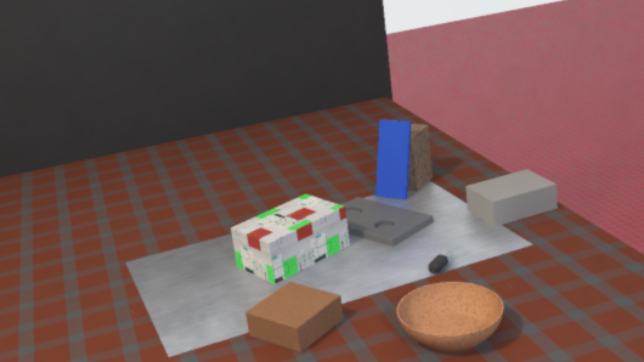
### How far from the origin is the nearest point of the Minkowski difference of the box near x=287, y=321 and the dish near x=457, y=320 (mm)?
63

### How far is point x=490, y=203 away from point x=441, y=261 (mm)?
126

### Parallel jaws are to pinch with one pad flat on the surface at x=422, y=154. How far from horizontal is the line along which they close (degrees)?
0

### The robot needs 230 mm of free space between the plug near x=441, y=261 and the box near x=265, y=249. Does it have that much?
no

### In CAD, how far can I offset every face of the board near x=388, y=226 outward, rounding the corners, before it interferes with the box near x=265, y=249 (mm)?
21

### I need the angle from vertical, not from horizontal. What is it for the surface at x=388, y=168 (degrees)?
19

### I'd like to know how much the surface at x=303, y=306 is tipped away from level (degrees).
0

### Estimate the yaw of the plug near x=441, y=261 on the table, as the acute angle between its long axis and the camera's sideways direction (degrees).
56

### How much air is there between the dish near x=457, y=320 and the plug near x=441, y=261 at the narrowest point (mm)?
71

